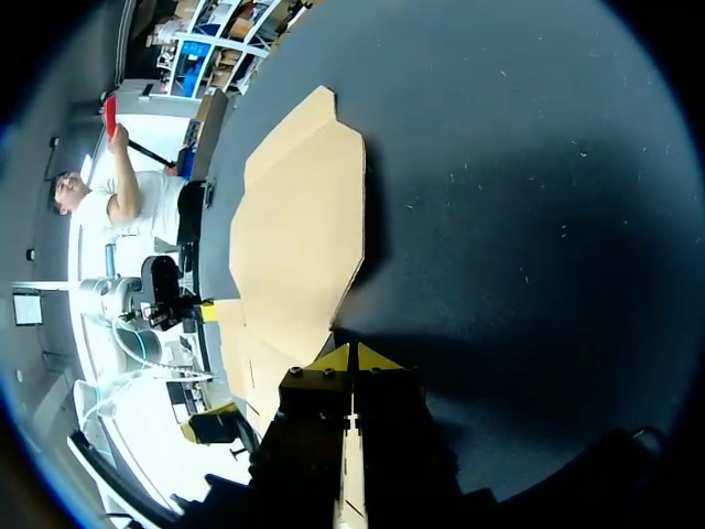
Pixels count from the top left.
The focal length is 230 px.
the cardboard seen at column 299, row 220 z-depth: 0.17 meters
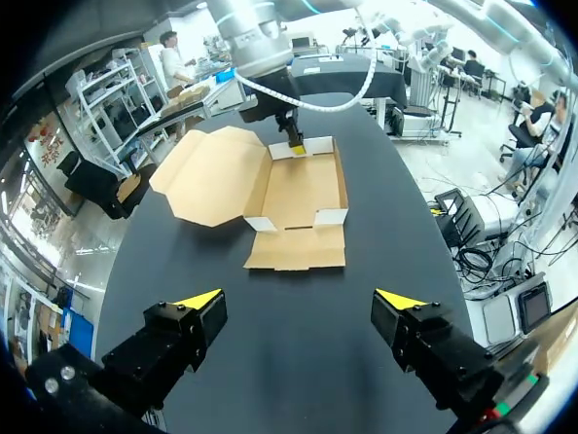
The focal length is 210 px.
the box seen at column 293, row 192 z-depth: 0.37 meters
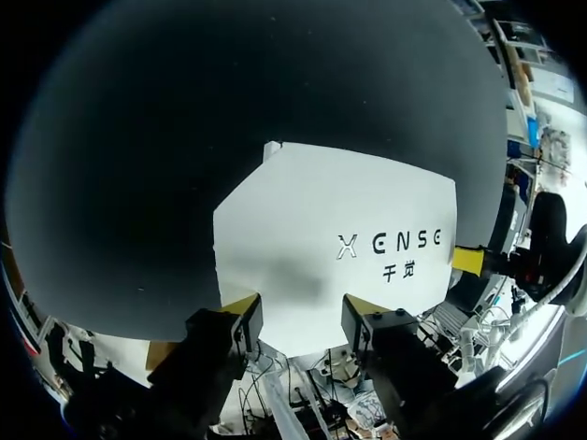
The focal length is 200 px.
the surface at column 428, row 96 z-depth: 0.16 meters
